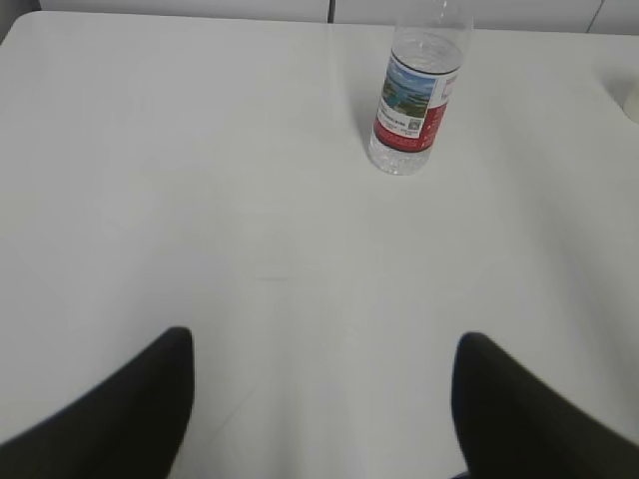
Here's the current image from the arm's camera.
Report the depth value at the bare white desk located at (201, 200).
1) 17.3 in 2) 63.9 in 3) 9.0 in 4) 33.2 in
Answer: 1)
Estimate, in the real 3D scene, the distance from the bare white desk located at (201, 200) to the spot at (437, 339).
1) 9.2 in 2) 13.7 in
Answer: 1)
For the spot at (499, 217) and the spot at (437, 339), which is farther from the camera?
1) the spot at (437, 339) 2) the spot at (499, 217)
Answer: 2)
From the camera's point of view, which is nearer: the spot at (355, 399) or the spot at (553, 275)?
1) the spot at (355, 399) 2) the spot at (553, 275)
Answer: 1)
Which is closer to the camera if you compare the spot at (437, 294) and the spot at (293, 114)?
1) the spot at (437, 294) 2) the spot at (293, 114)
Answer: 1)
